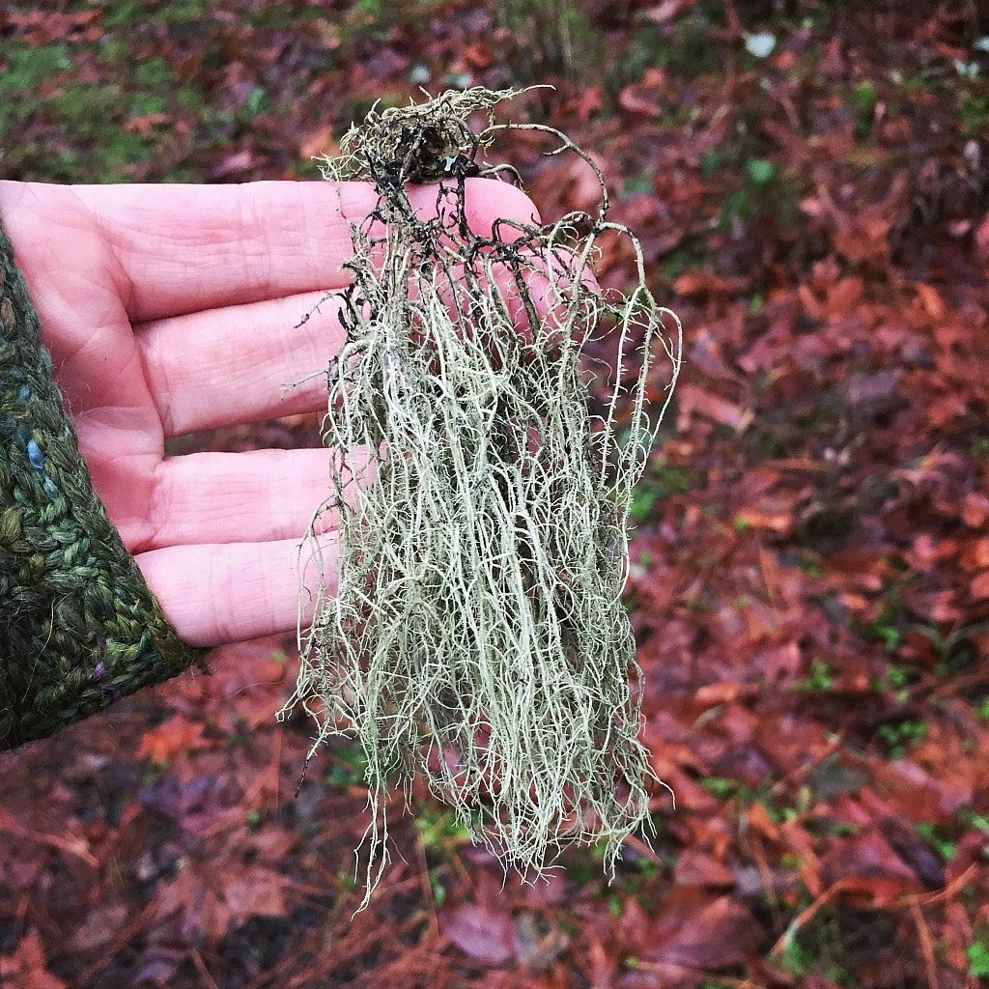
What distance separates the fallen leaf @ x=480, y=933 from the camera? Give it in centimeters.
approx. 73.8 centimeters
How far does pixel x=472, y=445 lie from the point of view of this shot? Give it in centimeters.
approx. 58.9 centimeters
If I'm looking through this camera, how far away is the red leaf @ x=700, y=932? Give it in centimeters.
approx. 71.6 centimeters
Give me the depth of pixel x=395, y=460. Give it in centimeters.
approx. 59.1 centimeters
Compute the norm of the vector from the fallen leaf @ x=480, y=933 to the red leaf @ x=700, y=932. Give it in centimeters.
approx. 12.0 centimeters
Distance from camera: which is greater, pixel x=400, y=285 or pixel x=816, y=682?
pixel x=816, y=682
